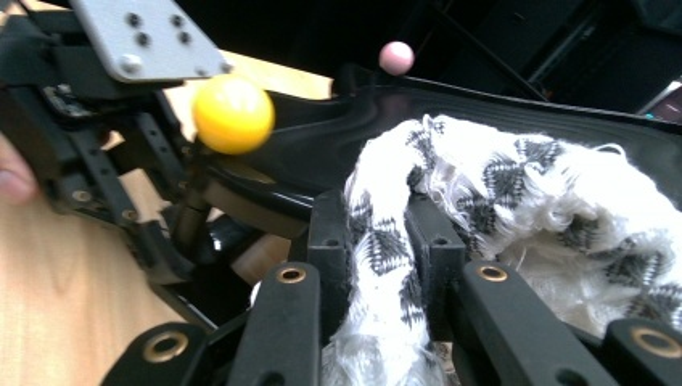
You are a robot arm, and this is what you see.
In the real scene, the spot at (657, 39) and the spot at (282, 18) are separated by 150.4 cm, point to point.
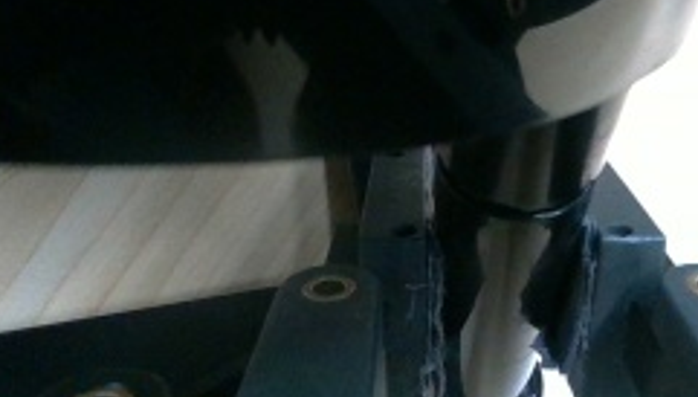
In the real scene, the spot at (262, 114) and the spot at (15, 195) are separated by 13.1 cm, point to point.
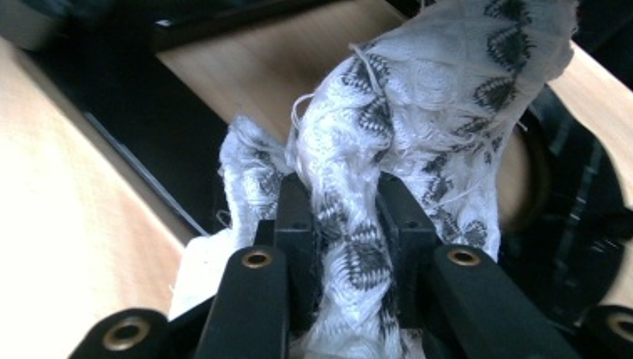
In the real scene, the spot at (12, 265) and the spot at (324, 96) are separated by 9.5 cm, point to point.
